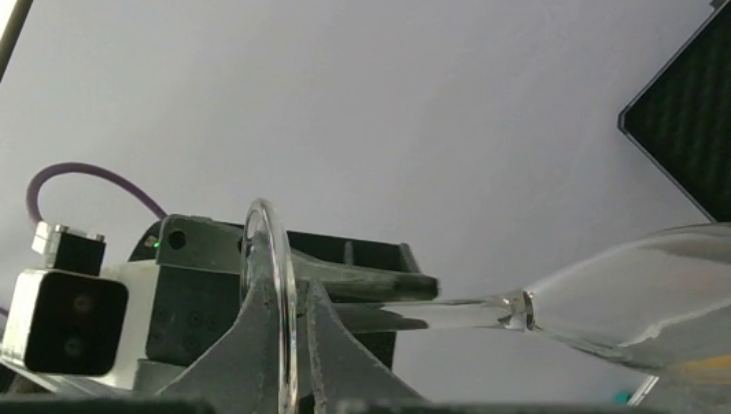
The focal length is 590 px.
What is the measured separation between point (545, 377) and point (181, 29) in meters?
0.681

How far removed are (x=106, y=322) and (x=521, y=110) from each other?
25.23 inches

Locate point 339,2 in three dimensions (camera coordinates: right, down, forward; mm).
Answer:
(-34, -256, 747)

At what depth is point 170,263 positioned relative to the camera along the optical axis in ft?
0.761

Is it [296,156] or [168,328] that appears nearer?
[168,328]

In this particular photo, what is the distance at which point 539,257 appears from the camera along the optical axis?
2.680 ft

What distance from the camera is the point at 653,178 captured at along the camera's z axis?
79.7cm

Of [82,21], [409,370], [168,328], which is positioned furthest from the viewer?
[409,370]

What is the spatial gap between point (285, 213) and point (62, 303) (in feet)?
1.874

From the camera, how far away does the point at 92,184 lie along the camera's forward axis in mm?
783

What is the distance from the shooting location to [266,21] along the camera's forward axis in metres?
0.749

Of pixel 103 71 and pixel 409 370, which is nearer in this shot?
pixel 103 71

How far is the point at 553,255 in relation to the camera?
0.816 meters

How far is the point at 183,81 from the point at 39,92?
0.663ft

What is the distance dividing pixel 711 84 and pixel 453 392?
49.7cm

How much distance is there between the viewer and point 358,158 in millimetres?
787

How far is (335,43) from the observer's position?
75.7cm

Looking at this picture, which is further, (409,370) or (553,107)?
(409,370)

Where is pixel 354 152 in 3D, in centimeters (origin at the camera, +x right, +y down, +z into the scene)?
(-1.6, -7.1, 78.5)

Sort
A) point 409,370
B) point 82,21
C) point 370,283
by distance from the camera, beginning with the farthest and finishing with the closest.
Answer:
point 409,370
point 82,21
point 370,283

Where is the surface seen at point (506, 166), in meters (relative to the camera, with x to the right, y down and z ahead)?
(0.179, -0.052, 0.792)

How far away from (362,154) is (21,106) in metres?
0.471

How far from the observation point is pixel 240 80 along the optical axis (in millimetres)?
763
